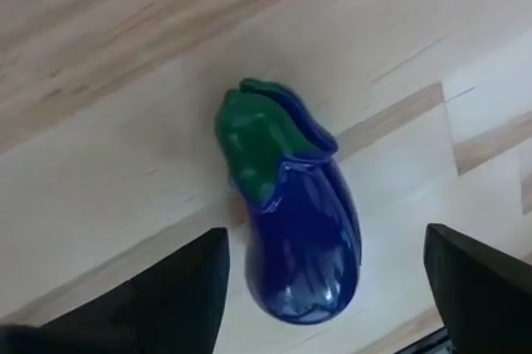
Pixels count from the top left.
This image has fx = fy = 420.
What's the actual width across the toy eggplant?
1.1 inches
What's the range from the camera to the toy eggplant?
4.2 inches
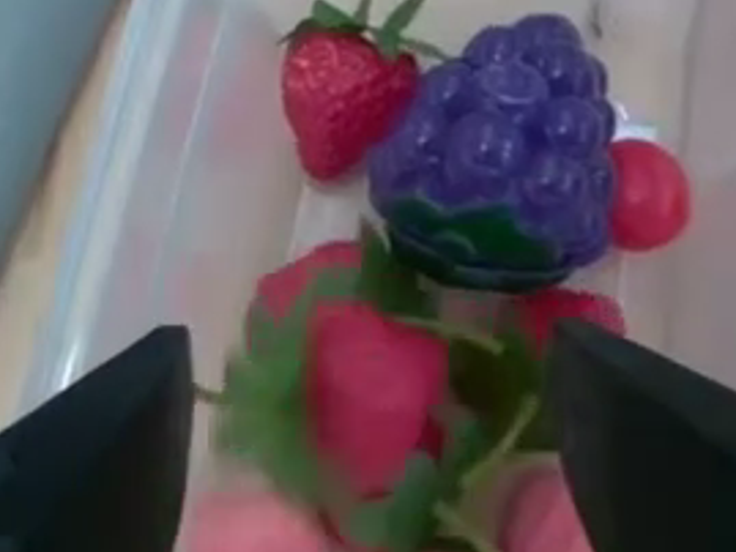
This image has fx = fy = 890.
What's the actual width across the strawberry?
0.9 inches
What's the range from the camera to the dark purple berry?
6.3 inches
